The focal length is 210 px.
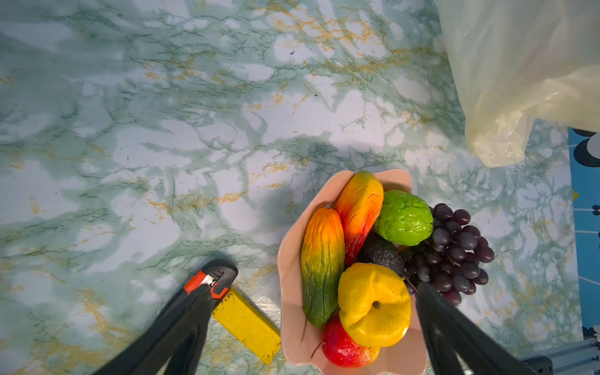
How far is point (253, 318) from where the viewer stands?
247 mm

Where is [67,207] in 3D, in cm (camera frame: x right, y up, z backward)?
(-24.6, -3.2, -21.0)

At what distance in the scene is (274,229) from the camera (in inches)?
10.97

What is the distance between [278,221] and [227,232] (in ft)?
0.21

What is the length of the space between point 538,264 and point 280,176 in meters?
0.62

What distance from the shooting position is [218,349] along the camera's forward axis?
0.24 meters

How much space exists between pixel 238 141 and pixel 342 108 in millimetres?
166

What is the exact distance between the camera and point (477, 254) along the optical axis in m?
0.24

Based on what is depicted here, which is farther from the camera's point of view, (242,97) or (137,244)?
(242,97)

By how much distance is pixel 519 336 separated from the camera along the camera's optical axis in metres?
0.43

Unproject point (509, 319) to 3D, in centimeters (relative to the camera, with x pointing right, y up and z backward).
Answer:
(39.6, -27.7, -42.5)

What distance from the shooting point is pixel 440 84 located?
16.34 inches

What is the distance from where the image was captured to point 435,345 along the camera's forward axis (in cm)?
8.2

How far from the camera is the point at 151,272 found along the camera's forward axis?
22.9cm

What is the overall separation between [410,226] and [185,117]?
0.957 feet

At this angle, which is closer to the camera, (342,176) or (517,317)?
(342,176)

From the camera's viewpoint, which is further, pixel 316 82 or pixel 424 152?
pixel 424 152

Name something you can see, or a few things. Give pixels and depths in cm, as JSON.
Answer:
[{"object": "orange-black utility knife", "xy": [220, 270], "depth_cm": 23.7}, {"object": "flat yellow block", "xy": [247, 325], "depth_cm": 24.4}]
